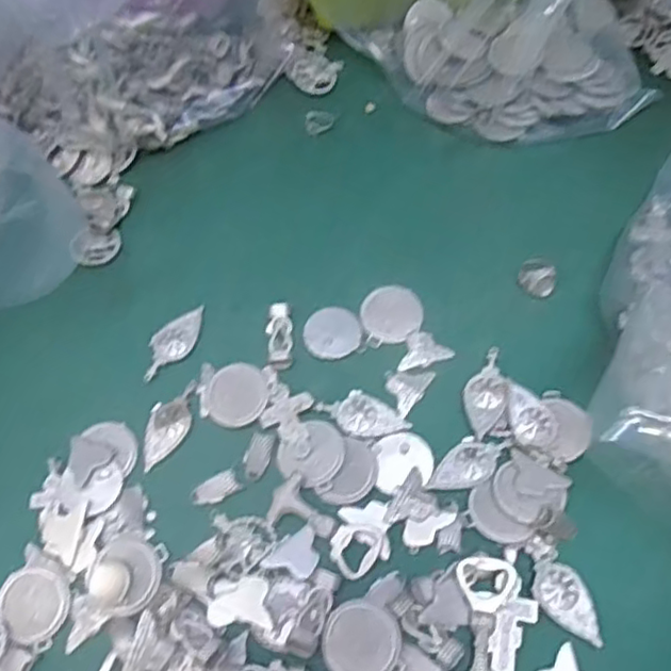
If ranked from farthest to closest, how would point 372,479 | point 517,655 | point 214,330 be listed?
1. point 214,330
2. point 372,479
3. point 517,655

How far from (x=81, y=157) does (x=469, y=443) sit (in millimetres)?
354

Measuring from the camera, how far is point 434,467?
403 millimetres

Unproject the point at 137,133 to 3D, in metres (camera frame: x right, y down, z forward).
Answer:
(-0.146, -0.150, 0.510)

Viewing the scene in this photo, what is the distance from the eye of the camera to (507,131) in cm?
51.4

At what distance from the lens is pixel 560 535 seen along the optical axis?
0.38 meters

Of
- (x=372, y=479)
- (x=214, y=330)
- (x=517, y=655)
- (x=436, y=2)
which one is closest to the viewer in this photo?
(x=517, y=655)

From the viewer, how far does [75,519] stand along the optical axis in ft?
1.30

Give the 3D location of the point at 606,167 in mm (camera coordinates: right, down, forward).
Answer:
(197, -122, 499)

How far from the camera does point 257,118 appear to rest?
53.4cm

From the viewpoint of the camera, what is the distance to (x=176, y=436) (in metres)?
0.42

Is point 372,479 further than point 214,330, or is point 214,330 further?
point 214,330

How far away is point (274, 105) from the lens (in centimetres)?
53.7

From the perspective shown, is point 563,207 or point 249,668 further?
point 563,207

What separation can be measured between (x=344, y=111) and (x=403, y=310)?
183mm

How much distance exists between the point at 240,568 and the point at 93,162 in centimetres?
32.0

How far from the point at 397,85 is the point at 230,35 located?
0.444 feet

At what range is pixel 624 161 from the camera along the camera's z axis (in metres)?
0.50

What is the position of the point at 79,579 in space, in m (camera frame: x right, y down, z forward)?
(-0.144, 0.137, 0.385)

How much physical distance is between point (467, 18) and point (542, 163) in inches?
4.64

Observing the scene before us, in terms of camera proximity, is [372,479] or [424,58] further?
[424,58]

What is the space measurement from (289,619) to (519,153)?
0.36m

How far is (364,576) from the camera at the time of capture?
0.38m
